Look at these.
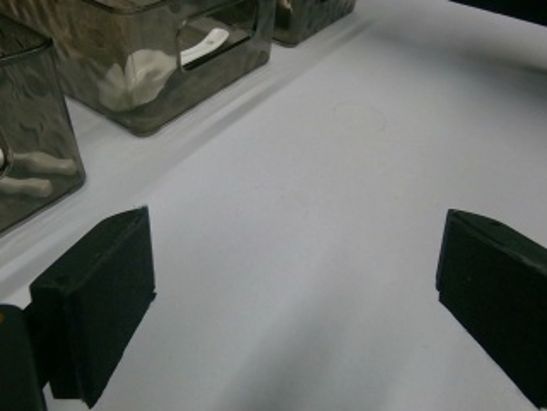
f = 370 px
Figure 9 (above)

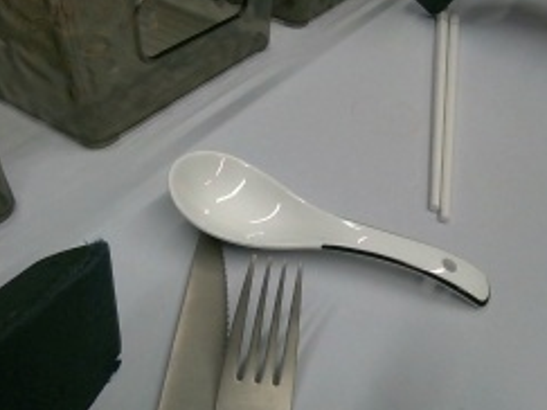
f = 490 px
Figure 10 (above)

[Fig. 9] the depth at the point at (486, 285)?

approx. 8.0 centimeters

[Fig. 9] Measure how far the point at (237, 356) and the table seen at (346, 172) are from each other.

approx. 13.4 centimeters

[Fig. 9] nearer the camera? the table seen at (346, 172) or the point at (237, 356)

the point at (237, 356)

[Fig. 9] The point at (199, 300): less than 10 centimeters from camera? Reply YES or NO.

NO

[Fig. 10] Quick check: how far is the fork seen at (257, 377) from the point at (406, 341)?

approx. 5.6 centimeters

